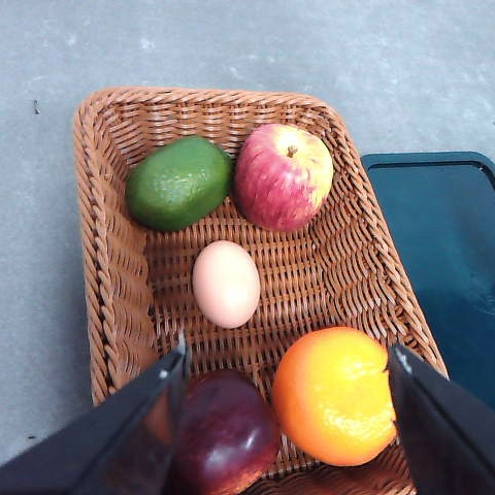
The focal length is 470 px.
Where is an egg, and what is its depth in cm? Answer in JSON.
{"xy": [226, 285], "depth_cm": 29.5}
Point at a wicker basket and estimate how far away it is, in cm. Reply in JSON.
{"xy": [104, 268], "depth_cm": 26.1}
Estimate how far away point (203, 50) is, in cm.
47.1
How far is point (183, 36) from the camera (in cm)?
47.3
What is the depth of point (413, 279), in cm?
39.5
